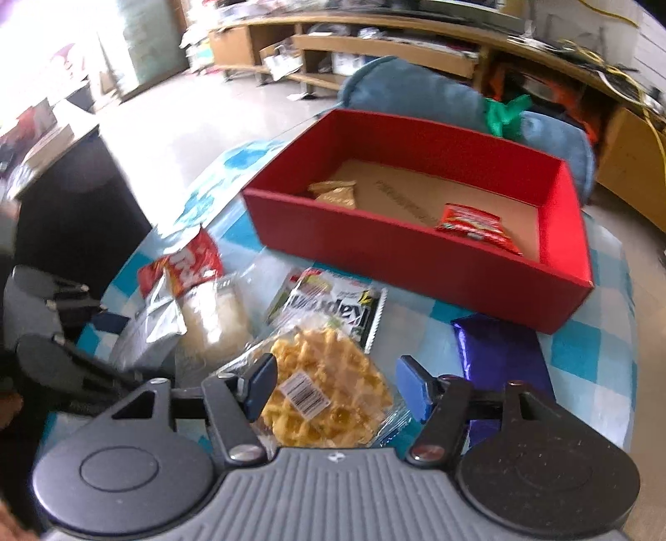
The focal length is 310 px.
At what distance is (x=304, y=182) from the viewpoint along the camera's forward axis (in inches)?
12.61

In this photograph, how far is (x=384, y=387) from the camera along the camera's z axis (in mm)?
177

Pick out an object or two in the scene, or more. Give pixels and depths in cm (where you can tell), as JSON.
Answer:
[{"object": "red box", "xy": [375, 245], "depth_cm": 22.9}, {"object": "gold packet", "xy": [335, 193], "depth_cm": 31.5}, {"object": "red packet", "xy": [475, 227], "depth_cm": 20.8}, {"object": "clear-wrapped waffle packet", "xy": [329, 395]}, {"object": "purple packet", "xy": [500, 354], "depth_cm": 20.4}, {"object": "blue cushion", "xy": [416, 91], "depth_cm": 32.3}]

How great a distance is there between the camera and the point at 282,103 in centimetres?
113.6

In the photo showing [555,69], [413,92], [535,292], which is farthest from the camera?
[555,69]

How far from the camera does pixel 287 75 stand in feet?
3.459

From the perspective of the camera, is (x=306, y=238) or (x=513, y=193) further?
(x=513, y=193)

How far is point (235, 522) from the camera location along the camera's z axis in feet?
0.120

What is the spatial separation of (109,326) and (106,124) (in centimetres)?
243.9

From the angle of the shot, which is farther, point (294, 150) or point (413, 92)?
point (413, 92)

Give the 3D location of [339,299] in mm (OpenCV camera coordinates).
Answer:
(3, 7, 236)

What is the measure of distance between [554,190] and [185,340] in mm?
383

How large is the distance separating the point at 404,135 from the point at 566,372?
29.8 cm

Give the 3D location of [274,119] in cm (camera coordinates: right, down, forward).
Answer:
(-23.9, -65.4, 105.0)

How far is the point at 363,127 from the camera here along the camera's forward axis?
1.100 ft

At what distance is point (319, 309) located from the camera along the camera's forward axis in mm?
233

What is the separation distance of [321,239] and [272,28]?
1515 mm

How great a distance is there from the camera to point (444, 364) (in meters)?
0.216
